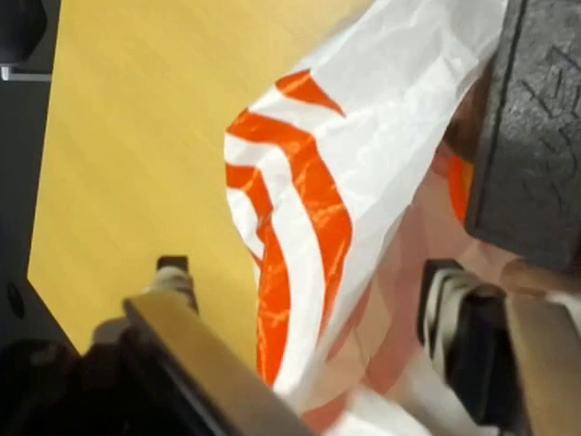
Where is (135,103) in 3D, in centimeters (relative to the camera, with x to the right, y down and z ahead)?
(-16.2, -12.0, 69.9)

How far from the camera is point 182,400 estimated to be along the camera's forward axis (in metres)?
0.096

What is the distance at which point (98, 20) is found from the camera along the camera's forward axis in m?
0.709

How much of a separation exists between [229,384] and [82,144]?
29.65 inches

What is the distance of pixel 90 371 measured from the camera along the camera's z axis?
0.114m

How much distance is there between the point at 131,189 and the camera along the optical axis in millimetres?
749

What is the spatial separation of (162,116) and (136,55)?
71 mm

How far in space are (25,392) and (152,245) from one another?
66.0 cm

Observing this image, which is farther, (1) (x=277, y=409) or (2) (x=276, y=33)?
(2) (x=276, y=33)

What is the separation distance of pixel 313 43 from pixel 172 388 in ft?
1.450

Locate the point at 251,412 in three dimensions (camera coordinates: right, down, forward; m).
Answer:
(-0.005, 0.026, 0.093)

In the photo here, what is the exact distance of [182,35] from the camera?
2.024 feet

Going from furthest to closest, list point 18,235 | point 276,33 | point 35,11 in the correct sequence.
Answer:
point 18,235, point 35,11, point 276,33

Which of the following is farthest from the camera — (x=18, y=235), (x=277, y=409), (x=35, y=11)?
(x=18, y=235)

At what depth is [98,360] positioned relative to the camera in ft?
0.387

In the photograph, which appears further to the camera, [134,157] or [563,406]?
[134,157]

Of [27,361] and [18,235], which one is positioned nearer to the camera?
[27,361]

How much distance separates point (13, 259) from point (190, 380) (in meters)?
4.247

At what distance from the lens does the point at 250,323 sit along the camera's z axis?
2.160 feet

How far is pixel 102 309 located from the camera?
2.871 feet

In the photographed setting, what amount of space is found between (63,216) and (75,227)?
1.29 inches

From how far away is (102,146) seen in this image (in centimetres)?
76.8

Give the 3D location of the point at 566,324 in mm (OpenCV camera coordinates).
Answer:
(51, 20, 140)
